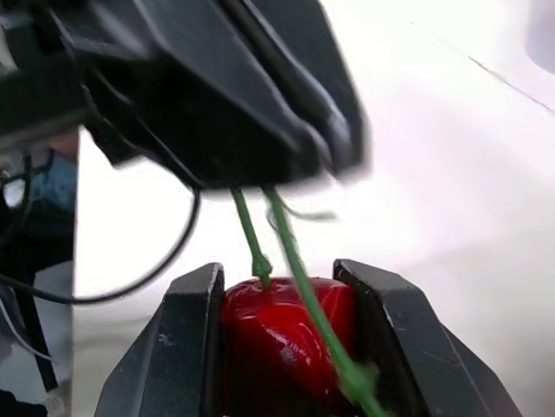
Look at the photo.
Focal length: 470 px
Checking: how far is the red cherry at pixel column 273, row 364 from my camera right now? No need to be exact. -> Approx. 7 cm.
Checking: how far is the spot at column 131, row 359 from my camera right now? No need to be exact. -> Approx. 6 cm.
Is the distance from the camera to the spot at column 318, row 21 smaller than the distance from the camera to the spot at column 95, row 220? (Y/N) -> Y.
how far is it the spot at column 401, row 374 to the red cherry at pixel column 273, row 364
No need to be exact. -> Approx. 2 cm.
Of the spot at column 136, row 355 and the spot at column 15, row 135, which lies nearer to the camera? -> The spot at column 136, row 355.
The spot at column 369, row 308 closer than 20 cm to the lens? (Y/N) -> Y.
Say the depth of the spot at column 401, row 374. No need to be exact. -> Approx. 6 cm.
